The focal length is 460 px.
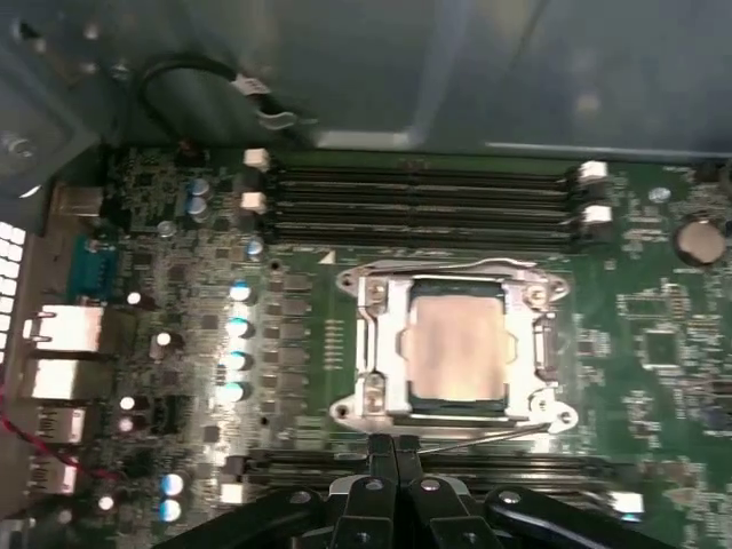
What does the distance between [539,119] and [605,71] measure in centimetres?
3.3

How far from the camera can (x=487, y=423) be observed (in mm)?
185

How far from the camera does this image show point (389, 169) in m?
0.209

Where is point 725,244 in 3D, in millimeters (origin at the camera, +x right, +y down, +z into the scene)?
(169, -17, 209)

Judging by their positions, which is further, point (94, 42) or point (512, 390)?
point (512, 390)

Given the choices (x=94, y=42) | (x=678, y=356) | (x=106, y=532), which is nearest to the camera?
(x=94, y=42)

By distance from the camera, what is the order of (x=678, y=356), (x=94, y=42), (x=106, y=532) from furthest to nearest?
(x=678, y=356) → (x=106, y=532) → (x=94, y=42)

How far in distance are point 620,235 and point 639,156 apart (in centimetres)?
4.0

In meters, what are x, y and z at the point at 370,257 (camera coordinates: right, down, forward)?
(0.003, -0.010, 0.203)

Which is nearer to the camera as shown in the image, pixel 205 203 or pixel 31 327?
pixel 31 327

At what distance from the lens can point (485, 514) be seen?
4.16 inches

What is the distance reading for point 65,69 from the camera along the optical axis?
0.139 meters

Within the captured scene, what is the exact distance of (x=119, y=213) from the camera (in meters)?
0.196

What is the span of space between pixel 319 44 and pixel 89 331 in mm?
131

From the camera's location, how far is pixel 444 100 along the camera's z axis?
0.178 meters

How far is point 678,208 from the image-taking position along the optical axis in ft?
0.695

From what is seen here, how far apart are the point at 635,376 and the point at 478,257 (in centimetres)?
8.5

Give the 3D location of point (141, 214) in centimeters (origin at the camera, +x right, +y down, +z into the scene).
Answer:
(-10.1, -3.0, 20.5)

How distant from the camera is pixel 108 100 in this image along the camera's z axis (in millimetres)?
163

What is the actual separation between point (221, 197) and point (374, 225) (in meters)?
0.071

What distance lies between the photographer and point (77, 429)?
0.559 ft

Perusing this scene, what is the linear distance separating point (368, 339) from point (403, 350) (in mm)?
15
